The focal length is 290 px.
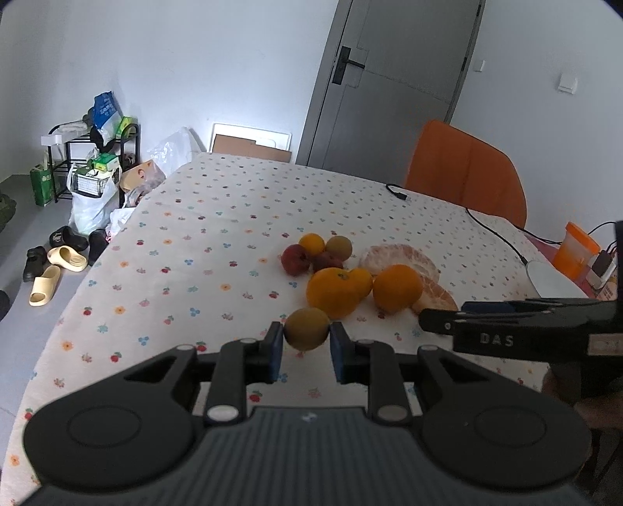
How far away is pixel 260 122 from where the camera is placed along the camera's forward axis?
151.5 centimetres

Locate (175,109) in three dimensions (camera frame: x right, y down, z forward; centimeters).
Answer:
(-77.4, -87.7, 139.4)

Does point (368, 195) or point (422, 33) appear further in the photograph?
point (422, 33)

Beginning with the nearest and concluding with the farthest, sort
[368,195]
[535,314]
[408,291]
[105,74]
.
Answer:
1. [535,314]
2. [408,291]
3. [368,195]
4. [105,74]

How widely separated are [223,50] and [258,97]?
0.359 meters

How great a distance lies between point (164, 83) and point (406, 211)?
1.602m

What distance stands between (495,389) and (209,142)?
175.0cm

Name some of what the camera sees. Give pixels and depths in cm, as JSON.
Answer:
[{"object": "flowered tablecloth", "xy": [218, 249], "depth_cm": 24.7}, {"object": "small brownish-green fruit", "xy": [307, 329], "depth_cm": 14.3}]

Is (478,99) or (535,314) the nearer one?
(535,314)

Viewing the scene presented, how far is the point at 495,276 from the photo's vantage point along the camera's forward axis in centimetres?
34.1

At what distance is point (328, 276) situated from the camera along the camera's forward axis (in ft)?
0.669

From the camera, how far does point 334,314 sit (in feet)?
0.666

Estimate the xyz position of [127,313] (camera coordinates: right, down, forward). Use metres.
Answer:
(-0.123, 0.036, 0.168)

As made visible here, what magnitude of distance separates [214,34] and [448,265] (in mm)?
1650

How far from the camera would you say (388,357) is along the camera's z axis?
9.1 centimetres

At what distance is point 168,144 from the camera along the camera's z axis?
4.296ft

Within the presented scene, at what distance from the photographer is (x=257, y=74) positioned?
1.347 metres

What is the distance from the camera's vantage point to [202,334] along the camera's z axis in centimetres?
17.4
